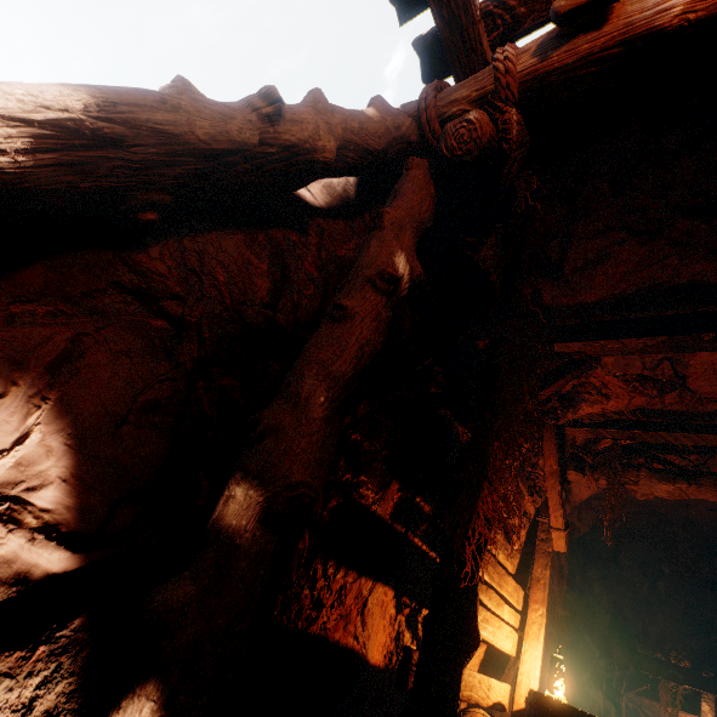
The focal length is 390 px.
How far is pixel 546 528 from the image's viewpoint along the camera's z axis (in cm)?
515

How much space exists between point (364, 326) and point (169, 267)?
96 cm

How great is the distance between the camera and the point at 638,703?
12266 mm

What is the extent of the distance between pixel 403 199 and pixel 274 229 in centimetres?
104

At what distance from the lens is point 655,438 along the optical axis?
4.86 metres

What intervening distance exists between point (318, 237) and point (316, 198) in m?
0.46

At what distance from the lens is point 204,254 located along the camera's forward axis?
5.91 feet

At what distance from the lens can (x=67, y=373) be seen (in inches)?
52.0

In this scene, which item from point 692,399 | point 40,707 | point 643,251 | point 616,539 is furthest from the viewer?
point 616,539

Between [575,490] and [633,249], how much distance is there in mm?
4466

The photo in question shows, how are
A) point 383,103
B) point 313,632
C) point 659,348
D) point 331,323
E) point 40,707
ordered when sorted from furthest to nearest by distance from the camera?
point 659,348, point 383,103, point 313,632, point 331,323, point 40,707

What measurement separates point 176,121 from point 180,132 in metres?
0.03

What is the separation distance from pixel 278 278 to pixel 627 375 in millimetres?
4285

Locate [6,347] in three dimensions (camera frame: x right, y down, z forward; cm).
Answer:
(-107, -3, 122)

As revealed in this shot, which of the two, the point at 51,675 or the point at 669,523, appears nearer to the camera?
the point at 51,675

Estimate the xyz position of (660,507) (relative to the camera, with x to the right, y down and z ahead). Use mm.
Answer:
(5651, 2788, 7041)

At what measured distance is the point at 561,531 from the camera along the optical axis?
495 cm

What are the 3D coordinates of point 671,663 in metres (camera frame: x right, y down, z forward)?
(8.51, 8.28, 10.16)

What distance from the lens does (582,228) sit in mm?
3321

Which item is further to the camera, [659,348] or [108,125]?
[659,348]

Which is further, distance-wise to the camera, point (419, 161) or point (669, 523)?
point (669, 523)

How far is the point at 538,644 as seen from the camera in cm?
442

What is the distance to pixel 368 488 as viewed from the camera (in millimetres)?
2990
